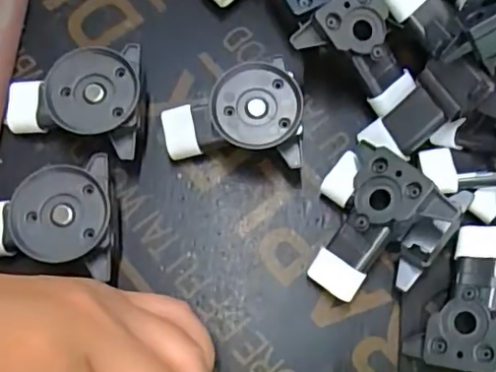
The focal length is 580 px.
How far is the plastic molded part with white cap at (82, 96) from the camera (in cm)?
27.9
